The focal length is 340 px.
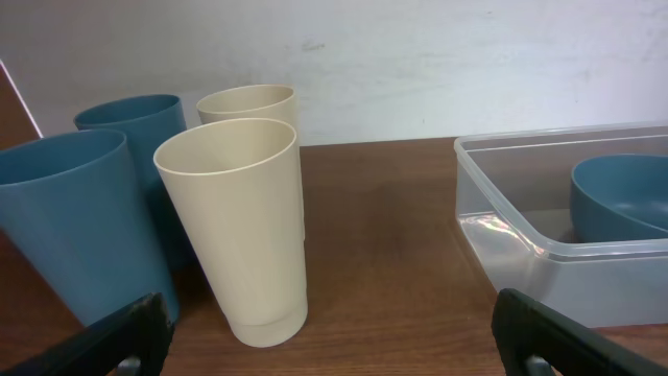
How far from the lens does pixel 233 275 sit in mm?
227

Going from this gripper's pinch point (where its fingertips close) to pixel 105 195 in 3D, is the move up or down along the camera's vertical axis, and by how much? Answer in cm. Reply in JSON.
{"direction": "up", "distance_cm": 2.9}

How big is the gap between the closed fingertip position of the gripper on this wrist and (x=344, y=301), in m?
0.228

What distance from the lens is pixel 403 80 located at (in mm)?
579

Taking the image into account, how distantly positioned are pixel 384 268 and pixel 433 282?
0.162ft

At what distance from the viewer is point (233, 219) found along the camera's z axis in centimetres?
20.0

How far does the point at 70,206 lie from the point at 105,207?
0.019 meters

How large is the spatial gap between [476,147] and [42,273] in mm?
385

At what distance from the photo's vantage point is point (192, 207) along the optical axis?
19.6 cm

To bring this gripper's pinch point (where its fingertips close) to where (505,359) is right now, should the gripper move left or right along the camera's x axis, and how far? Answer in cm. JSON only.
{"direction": "right", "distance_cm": 4.6}

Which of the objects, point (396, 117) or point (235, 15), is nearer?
point (235, 15)

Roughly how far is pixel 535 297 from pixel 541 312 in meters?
0.208

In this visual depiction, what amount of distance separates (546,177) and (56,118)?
794 millimetres

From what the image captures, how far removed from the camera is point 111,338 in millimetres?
71

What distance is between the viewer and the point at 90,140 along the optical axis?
262mm

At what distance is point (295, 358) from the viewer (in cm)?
26.6

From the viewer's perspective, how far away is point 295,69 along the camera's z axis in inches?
22.42

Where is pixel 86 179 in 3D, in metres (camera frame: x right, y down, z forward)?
(-0.153, -0.006, 0.206)

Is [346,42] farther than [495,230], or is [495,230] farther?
[346,42]

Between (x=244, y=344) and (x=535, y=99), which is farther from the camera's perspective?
(x=535, y=99)

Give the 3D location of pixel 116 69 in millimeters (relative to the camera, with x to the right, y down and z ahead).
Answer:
(-371, -203, 569)

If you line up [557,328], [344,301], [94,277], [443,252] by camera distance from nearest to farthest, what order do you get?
[557,328]
[94,277]
[344,301]
[443,252]

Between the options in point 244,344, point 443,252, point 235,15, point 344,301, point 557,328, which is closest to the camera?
point 557,328

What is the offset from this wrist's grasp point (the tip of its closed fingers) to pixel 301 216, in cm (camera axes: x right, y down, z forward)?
(-2.3, -1.4, 14.5)

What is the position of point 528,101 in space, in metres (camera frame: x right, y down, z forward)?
(0.343, -0.155, 0.596)

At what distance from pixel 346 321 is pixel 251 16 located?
47.4 cm

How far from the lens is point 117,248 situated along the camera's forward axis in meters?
0.236
